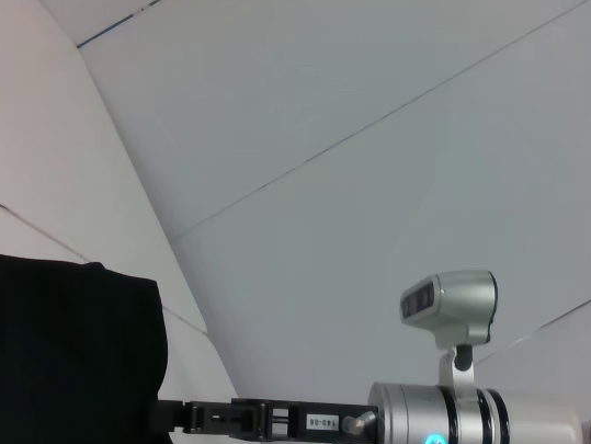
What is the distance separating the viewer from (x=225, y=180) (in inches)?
38.31

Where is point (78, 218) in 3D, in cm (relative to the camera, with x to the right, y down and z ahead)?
(-20.5, -0.3, 63.2)

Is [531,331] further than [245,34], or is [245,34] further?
[245,34]

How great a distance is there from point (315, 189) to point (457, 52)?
0.918 feet

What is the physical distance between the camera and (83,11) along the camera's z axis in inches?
41.33

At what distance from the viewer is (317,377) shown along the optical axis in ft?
2.81

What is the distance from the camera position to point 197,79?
1035 millimetres

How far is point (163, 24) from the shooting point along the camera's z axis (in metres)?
1.08

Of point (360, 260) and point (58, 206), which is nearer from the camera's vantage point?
point (58, 206)

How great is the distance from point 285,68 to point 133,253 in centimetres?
40.8

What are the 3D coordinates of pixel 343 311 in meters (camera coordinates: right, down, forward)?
(0.064, 0.119, 0.877)

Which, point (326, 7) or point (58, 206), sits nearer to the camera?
point (58, 206)

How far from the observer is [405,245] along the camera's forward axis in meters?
0.89

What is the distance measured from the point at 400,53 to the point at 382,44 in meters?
0.03

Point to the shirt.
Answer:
(43, 378)

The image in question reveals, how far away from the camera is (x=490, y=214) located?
87.7 centimetres

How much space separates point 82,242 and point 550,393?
56.1 cm

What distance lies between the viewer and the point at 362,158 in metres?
0.94
